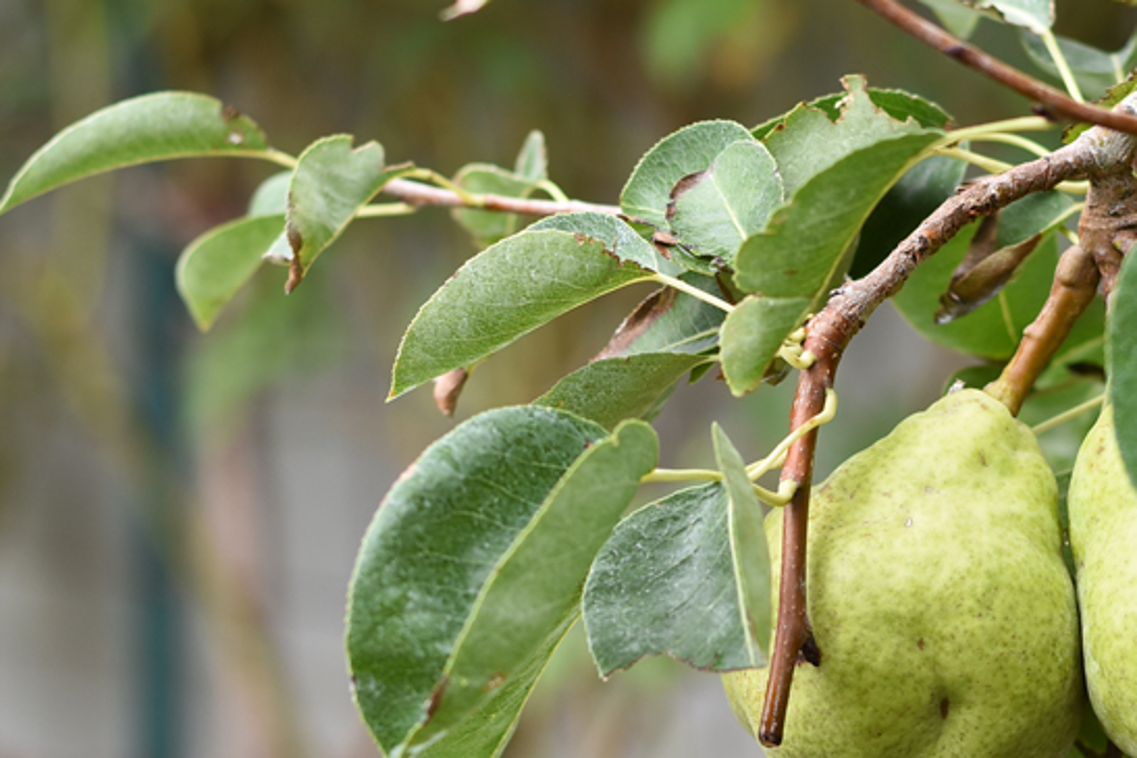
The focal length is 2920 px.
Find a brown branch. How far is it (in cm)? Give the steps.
Location: (487, 202)
Endpoints: (381, 192), (620, 212)
Size in the image = sqrt((620 - 381)^2 + (212 - 192)^2) = 240 px
Actual size ≈ 5.3 cm
Distance from the camera = focal length * actual size / size in the image = 2920 * 5.3 / 240 = 64.5 cm
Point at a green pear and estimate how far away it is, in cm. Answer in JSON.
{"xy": [930, 628], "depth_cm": 54.7}
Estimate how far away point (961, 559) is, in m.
0.554
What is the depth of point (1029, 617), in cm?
55.4
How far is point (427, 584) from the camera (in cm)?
51.5
